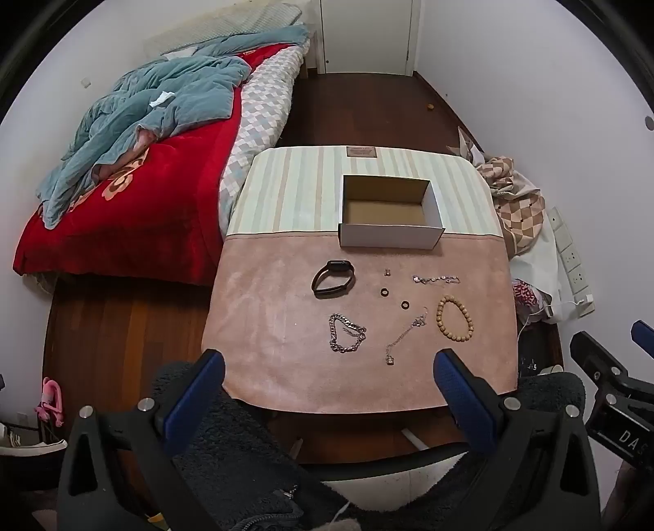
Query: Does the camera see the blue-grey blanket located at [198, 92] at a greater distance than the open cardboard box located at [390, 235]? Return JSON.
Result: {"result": true}
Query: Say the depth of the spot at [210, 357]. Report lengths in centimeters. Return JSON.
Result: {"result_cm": 9.5}
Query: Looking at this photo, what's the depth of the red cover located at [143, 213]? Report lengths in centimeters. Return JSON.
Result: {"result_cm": 49.7}
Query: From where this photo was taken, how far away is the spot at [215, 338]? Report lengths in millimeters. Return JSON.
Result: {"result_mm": 396}
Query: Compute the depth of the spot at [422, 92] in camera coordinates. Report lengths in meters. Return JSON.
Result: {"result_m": 1.657}
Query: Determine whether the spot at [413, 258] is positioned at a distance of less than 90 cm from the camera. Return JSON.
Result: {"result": true}
